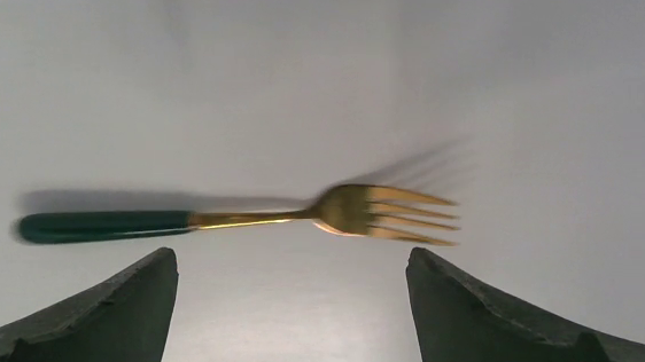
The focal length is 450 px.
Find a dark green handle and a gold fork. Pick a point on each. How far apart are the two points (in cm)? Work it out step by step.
Dark green handle: at (113, 225), depth ≈ 20.4 cm
Gold fork: at (350, 210), depth ≈ 19.4 cm
Gap across the image ≈ 10.7 cm
Depth gap = 20.4 - 19.4 = 1.0 cm
Distance = √(gap across the image² + depth gap²) = √(10.7² + 1.0²) = 10.7 cm
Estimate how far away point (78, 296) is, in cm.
10.1
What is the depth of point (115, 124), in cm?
18.9
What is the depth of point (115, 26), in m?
0.175
